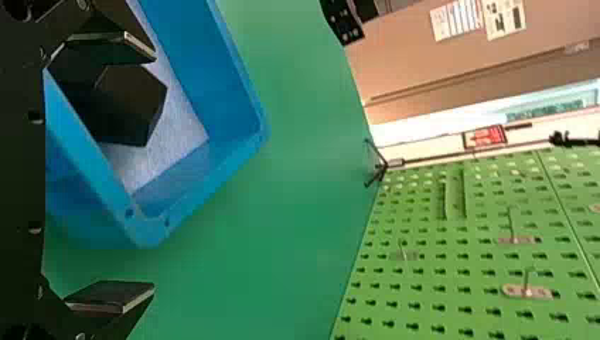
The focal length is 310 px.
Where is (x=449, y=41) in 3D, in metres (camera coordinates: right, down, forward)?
(1.061, -0.941, 2.176)

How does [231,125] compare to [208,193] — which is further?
[231,125]

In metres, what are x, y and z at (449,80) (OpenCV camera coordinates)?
(1.102, -0.692, 2.266)

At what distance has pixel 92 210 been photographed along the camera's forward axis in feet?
0.799

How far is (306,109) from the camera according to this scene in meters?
0.742

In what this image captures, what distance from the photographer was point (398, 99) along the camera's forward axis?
2457 mm

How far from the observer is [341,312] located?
718mm

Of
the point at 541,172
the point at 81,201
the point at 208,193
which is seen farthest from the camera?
the point at 541,172

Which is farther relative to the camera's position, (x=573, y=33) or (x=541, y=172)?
(x=573, y=33)

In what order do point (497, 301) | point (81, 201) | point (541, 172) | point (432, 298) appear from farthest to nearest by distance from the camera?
1. point (541, 172)
2. point (432, 298)
3. point (497, 301)
4. point (81, 201)

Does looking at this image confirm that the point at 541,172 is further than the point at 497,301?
Yes

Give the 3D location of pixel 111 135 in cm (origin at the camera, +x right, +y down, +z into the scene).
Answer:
(-18.5, -3.6, 29.5)

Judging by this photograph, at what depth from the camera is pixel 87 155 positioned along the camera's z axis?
0.712 ft

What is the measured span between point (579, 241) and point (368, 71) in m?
2.071

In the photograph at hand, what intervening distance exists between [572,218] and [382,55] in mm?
1976

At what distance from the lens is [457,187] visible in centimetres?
95.5

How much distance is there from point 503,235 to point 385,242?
287 millimetres

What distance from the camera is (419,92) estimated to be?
237.6 cm

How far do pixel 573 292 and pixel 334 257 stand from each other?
46.5 cm

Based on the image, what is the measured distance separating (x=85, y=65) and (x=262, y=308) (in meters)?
0.424

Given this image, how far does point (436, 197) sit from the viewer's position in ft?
3.131

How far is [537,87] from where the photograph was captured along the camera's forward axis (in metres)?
2.067

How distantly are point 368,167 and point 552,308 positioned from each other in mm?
620
